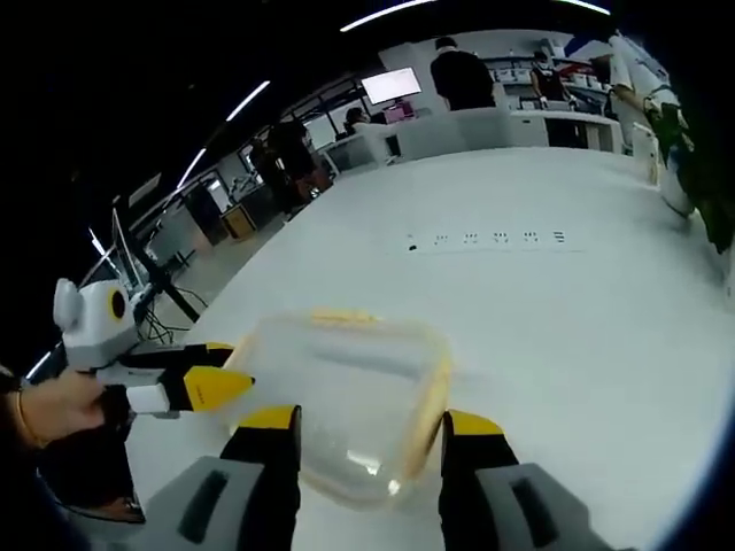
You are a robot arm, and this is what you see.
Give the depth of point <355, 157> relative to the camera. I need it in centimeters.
Approximately 182.7 cm.
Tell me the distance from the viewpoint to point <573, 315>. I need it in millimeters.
Point <573, 315> sits about 166 mm away.
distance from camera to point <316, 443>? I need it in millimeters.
It's roughly 160 mm from the lens.
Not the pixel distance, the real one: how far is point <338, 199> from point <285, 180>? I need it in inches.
Best guess: 134.9 in.
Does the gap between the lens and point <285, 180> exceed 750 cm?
no
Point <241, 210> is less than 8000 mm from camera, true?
yes
